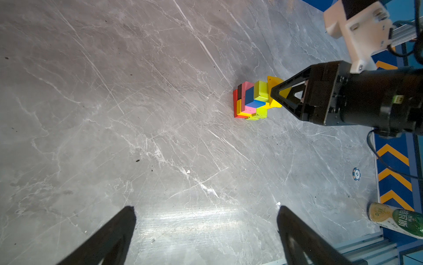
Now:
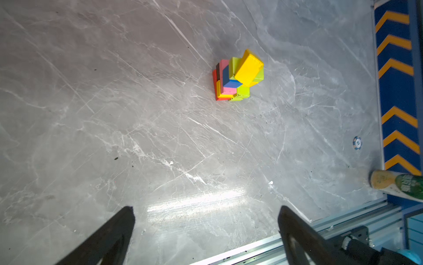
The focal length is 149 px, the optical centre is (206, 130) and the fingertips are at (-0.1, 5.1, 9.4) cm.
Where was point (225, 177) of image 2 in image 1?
[237, 193]
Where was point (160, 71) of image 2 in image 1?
[188, 84]
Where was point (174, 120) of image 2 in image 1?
[195, 131]
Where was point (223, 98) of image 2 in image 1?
[241, 116]
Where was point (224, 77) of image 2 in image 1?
[248, 97]
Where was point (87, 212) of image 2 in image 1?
[101, 212]
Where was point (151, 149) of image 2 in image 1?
[171, 156]
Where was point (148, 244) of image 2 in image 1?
[157, 255]
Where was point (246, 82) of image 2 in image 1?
[267, 104]
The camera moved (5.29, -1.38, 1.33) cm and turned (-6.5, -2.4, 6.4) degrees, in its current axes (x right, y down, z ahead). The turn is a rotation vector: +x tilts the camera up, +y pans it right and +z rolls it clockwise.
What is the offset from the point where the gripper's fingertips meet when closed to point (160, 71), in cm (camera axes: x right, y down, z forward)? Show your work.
Same point in image 1: (188, 84)
Lens distortion: small
Without the rotation = (188, 84) rotated by (6.5, 2.4, -6.4) degrees = (188, 67)
Shift in x = 188 − 160 = 28 px
Pixels from centre = 188 − 206 = -18 px
Depth = (focal length × move right − pixels from centre × move ahead) ÷ shift = (149 × 5.29 − (-18) × 1.33) ÷ 28 = (788.21 − (-23.94)) ÷ 28 = 812.15 ÷ 28 = 29.0 cm
Right of the camera ≈ -8.8 cm
Down from the camera ≈ -10.6 cm
From the fingertips = (right, down, depth) − fingertips = (-8.8, -10.6, 29.0) − (-0.1, 5.1, 9.4) = (-8.7, -15.7, 19.6) cm
Between the fingers? no
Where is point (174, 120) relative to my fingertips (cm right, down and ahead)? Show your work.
Same point in image 1: (195, 131)
Lens distortion: small
Without the rotation = (195, 131) rotated by (6.5, 2.4, -6.4) degrees = (200, 115)
Shift in x = 200 − 174 = 26 px
Pixels from centre = 200 − 206 = -6 px
Depth = (focal length × move right − pixels from centre × move ahead) ÷ shift = (149 × 5.29 − (-6) × 1.33) ÷ 26 = (788.21 − (-7.98)) ÷ 26 = 796.19 ÷ 26 = 30.6 cm
Right of the camera ≈ -6.5 cm
Down from the camera ≈ -1.8 cm
From the fingertips = (right, down, depth) − fingertips = (-6.5, -1.8, 30.6) − (-0.1, 5.1, 9.4) = (-6.4, -6.9, 21.2) cm
Between the fingers? no
